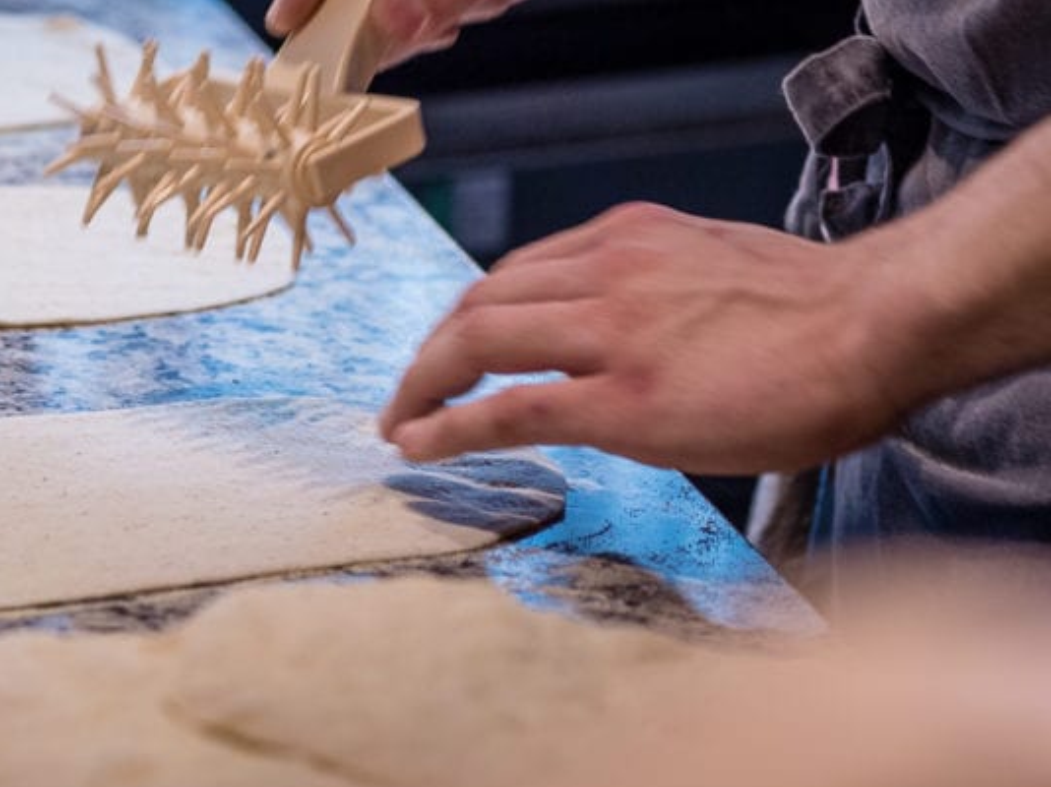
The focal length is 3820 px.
How long would a straight line from the flatbread dough @ (x=40, y=508) to the wooden dough docker @ (x=250, y=128) be? In cm, please. Tell me briefly. Around 16cm.
